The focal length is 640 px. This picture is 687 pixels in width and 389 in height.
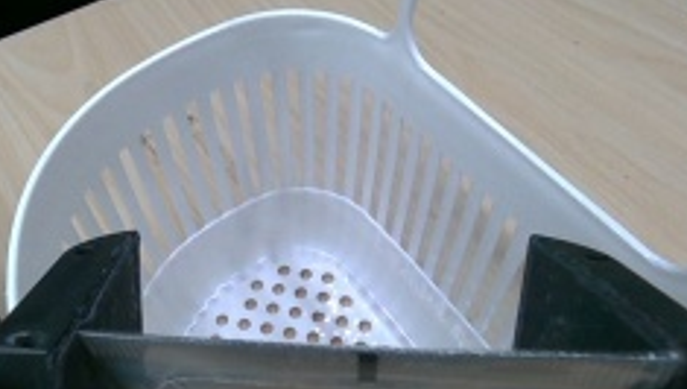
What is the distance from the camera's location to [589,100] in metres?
0.307

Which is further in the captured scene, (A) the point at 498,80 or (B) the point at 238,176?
(A) the point at 498,80

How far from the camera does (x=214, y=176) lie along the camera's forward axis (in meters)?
0.204

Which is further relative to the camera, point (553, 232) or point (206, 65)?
point (206, 65)

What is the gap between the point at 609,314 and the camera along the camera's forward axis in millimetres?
82

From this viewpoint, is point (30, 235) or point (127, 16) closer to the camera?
point (30, 235)

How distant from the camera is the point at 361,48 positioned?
17.5cm

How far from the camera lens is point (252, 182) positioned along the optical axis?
216 millimetres

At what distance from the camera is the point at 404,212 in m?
0.200

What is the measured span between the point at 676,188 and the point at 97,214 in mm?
229

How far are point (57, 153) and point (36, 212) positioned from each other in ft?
0.053

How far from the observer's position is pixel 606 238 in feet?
0.439

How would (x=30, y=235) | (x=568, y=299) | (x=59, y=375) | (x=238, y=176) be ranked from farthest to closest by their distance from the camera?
(x=238, y=176) > (x=30, y=235) > (x=568, y=299) > (x=59, y=375)

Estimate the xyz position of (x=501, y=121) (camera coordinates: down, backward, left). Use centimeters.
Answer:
(-3.2, -29.8, -7.0)

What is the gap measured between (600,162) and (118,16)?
0.836ft

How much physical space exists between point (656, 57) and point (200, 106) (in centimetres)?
24.3

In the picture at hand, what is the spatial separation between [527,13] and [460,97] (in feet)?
0.709

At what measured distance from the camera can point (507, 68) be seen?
1.051ft

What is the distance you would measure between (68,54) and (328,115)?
0.636ft

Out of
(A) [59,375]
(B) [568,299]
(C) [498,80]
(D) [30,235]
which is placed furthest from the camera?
(C) [498,80]

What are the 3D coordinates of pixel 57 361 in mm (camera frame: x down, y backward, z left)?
(17, -62, 30)

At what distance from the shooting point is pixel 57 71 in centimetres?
31.5

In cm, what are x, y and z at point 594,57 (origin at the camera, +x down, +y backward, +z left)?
(-6.6, -32.7, -12.0)
